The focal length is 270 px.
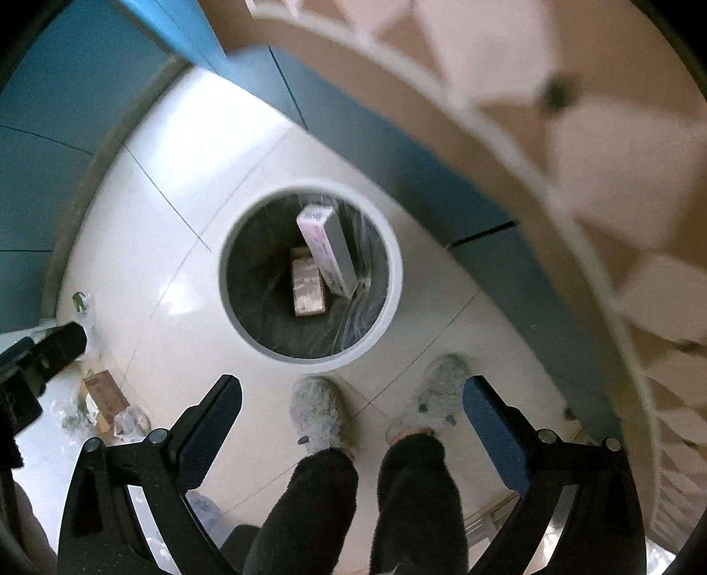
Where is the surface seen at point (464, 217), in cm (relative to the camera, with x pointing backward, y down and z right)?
(-28.6, -9.3, 12.7)

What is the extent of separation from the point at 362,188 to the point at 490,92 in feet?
1.693

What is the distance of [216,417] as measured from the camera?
0.085 metres

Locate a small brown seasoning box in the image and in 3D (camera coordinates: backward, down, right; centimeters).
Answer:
(308, 288), at (-47.8, -1.9, -7.9)

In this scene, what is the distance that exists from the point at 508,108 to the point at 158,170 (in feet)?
2.857

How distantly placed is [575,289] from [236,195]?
2.163 ft

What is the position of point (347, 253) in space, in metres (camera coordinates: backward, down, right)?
(-0.420, -0.071, -0.010)

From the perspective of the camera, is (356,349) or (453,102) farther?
(356,349)

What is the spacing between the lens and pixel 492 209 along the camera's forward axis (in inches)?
8.47

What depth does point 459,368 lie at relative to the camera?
55.4 cm

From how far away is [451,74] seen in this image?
0.073 meters

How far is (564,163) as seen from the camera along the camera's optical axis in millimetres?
65

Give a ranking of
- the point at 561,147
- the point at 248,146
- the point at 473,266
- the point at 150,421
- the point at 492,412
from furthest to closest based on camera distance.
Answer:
the point at 150,421 → the point at 248,146 → the point at 473,266 → the point at 492,412 → the point at 561,147

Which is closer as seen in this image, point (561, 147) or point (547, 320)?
point (561, 147)

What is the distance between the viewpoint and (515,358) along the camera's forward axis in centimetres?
56.3

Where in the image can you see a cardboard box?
(102, 394)

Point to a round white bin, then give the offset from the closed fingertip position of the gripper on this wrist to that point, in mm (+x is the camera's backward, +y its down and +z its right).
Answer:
[389,248], offset (-177, -94, 40)

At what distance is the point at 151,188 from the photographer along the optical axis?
591mm

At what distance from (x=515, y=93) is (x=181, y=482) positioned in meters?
0.160

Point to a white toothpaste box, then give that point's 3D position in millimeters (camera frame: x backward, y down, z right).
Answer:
(329, 250), at (-387, -69, -34)

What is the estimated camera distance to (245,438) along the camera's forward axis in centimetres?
62.9
